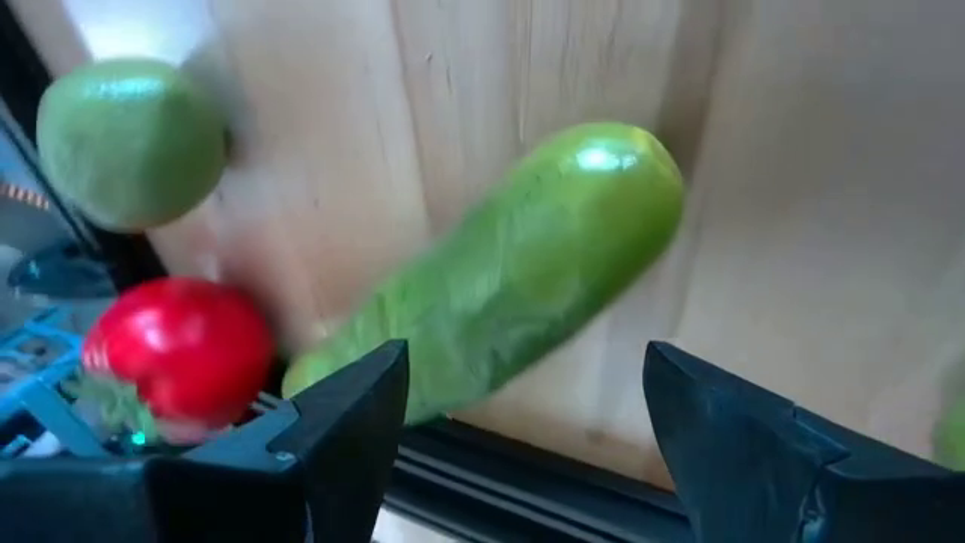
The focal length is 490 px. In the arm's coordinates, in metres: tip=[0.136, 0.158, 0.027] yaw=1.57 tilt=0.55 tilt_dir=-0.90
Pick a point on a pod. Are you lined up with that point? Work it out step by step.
Pod: pixel (519, 264)
Where the gripper would land: (543, 340)
Error right in the image ≈ -0.008 m
Error up in the image ≈ 0.018 m
Image right, in the arm's axes = (cos(yaw), sin(yaw)) = (cos(1.57), sin(1.57)) = (0.001, 1.000)
Image up, in the arm's axes = (-sin(yaw), cos(yaw)) = (-1.000, 0.001)
Move = error right × image right + error up × image up = -0.008 × (0.001, 1.000) + 0.018 × (-1.000, 0.001) = (-0.018, -0.008) m
Target = tip + move = (0.136, 0.158) + (-0.018, -0.008) = (0.118, 0.150) m
Distance to move = √((-0.018)² + (-0.008)²) = 0.01970 m
Lined up (within 0.02 m)? 0.01970 < 0.02, so yes
